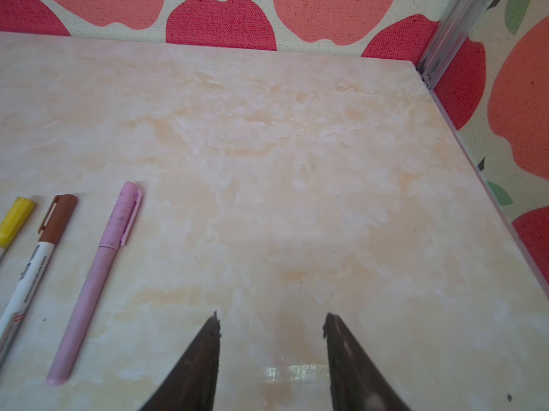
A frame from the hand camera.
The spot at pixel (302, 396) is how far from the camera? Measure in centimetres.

Its depth is about 15.7 cm.

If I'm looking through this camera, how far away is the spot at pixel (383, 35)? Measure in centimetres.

Around 38.3 cm.

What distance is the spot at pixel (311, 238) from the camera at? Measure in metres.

Looks like 0.211 m.

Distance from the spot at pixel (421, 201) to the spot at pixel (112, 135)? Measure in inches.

Looks like 13.1 in.

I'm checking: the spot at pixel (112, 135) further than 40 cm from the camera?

no

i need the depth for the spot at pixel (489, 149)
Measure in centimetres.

It's about 32.0 cm away.

